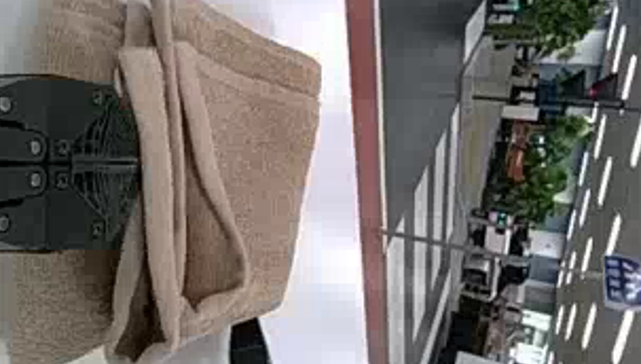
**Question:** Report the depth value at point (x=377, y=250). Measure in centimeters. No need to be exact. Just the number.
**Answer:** 401

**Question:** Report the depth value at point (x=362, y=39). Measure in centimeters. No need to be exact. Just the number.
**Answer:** 301

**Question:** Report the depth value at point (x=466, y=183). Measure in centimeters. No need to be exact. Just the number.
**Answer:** 822

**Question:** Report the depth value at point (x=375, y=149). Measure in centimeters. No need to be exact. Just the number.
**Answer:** 356

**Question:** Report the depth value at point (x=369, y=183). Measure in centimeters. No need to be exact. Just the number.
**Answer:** 355

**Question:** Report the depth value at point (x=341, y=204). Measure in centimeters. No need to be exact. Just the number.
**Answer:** 58

